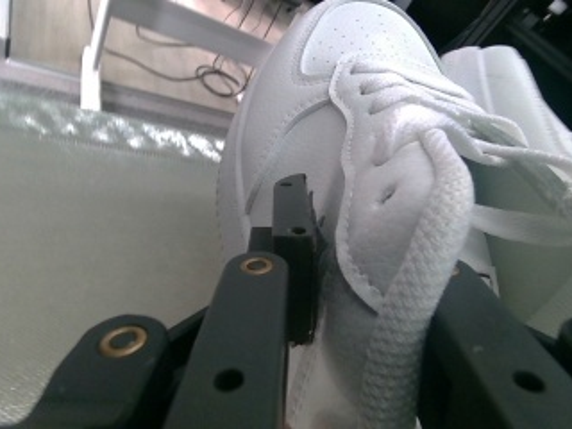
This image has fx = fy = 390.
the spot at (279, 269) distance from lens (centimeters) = 7.5
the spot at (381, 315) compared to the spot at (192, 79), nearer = spot at (381, 315)
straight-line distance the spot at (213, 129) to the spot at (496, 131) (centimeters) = 176.2
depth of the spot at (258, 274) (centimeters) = 7.3
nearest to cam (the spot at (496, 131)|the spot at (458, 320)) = spot at (458, 320)
